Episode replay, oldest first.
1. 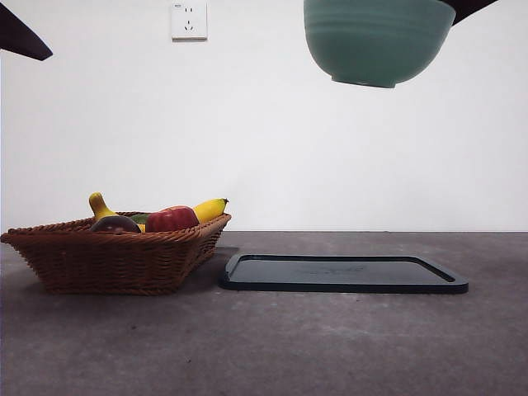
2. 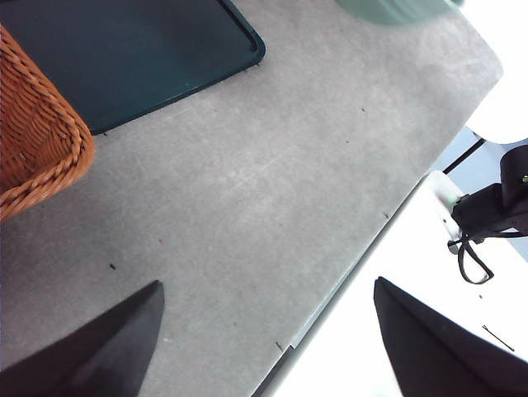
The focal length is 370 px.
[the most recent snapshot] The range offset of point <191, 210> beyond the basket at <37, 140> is three inches.
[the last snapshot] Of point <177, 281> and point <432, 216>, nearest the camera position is point <177, 281>.
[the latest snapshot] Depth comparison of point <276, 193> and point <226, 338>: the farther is point <276, 193>.
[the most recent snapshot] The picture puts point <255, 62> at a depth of eighteen inches.
